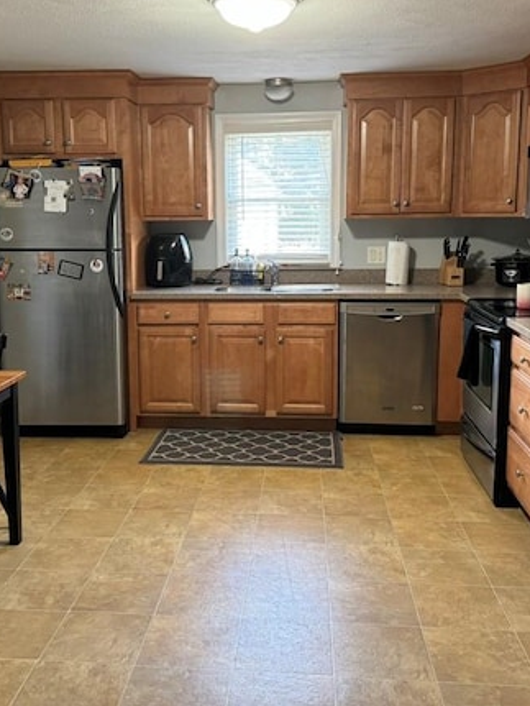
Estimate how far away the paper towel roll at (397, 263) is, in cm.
466.4
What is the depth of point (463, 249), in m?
4.621
